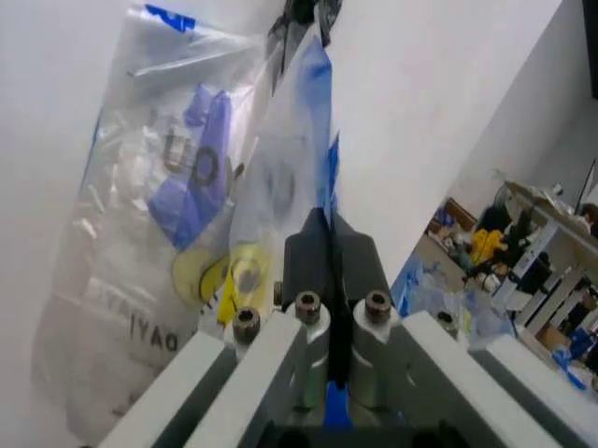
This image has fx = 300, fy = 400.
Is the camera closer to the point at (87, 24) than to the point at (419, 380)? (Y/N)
N
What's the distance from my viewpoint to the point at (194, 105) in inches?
About 11.5 inches from the camera.
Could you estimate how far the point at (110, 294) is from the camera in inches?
That's 11.5 inches.
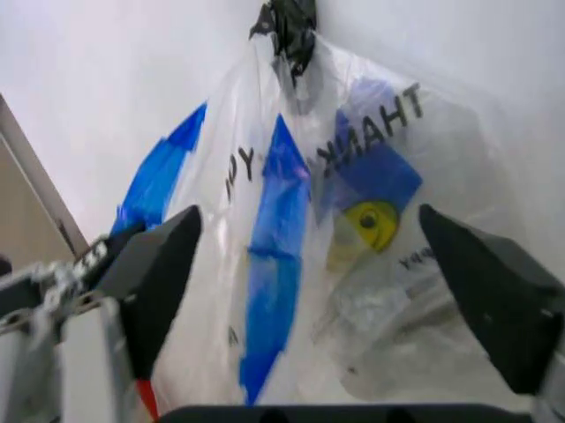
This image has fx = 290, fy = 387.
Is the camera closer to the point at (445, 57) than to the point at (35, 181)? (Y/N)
Y
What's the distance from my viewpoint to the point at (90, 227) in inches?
About 30.6 inches from the camera.
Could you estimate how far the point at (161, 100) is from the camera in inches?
That's 20.8 inches.
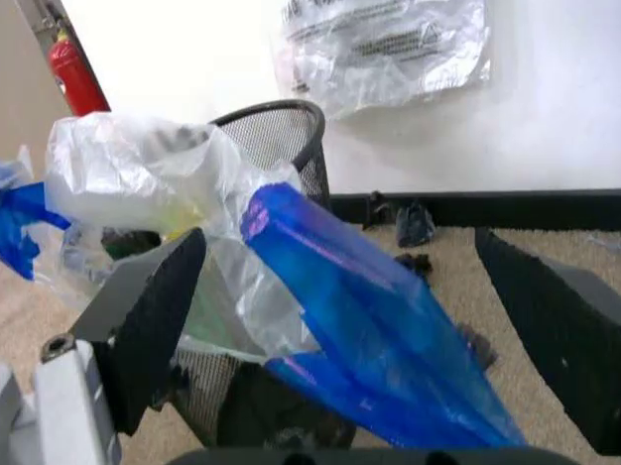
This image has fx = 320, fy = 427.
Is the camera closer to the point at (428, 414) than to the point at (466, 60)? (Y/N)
Y
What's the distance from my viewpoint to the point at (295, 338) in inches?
About 7.0 inches from the camera.
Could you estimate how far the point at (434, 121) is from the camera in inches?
That's 19.3 inches.
